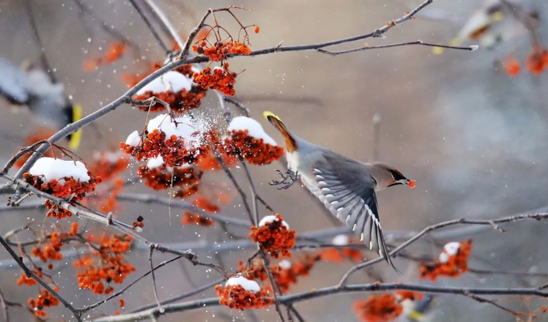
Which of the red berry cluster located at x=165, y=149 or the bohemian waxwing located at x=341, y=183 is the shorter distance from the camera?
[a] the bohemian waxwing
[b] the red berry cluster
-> b
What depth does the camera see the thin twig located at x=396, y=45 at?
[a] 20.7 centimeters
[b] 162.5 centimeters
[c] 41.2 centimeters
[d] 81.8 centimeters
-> d
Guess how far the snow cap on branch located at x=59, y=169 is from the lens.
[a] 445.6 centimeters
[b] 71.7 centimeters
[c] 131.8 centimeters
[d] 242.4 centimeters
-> b
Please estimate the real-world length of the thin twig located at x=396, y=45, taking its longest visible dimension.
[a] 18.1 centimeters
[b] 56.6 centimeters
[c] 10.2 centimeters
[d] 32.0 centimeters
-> a
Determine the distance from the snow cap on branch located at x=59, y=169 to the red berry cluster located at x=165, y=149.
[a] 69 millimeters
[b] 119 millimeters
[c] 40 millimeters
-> b
